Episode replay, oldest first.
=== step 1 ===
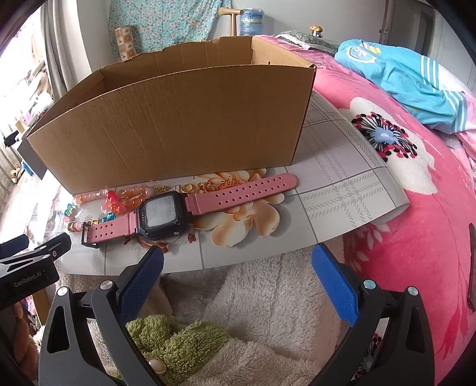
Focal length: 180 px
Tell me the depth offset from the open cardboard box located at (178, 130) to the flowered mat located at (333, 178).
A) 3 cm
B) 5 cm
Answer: A
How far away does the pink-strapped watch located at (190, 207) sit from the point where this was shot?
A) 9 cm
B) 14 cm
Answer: B
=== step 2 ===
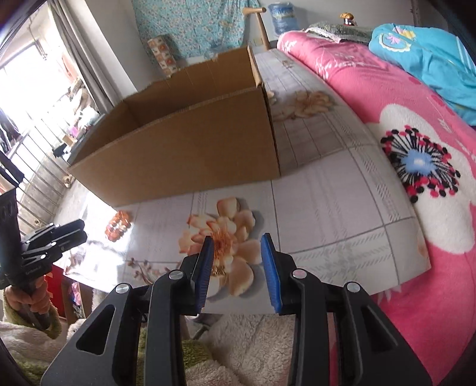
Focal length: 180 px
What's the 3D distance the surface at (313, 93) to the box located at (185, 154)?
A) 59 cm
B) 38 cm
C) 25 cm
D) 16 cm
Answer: C
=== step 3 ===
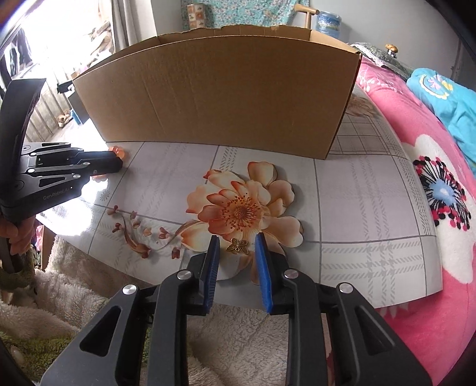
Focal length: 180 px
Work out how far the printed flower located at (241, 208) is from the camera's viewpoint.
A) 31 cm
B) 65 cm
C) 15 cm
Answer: C
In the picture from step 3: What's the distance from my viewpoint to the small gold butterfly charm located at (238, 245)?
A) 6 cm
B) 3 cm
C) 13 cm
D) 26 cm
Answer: C
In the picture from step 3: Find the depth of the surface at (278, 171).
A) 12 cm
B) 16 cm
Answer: B
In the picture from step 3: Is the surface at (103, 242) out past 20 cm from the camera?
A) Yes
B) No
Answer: B
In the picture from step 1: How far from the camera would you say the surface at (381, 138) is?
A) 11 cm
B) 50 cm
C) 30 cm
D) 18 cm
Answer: D
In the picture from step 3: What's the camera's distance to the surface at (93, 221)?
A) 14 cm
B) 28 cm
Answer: A
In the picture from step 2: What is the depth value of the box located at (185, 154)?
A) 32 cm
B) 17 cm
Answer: B
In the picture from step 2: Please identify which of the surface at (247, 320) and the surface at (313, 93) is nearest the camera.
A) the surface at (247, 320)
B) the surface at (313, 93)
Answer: A
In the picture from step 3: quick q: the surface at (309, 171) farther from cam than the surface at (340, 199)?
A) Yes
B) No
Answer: A
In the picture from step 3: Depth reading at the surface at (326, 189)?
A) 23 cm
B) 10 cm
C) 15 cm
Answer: C
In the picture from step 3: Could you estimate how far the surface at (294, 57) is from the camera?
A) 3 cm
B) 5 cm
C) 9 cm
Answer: C
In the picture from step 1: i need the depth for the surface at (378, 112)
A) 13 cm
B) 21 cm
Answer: B
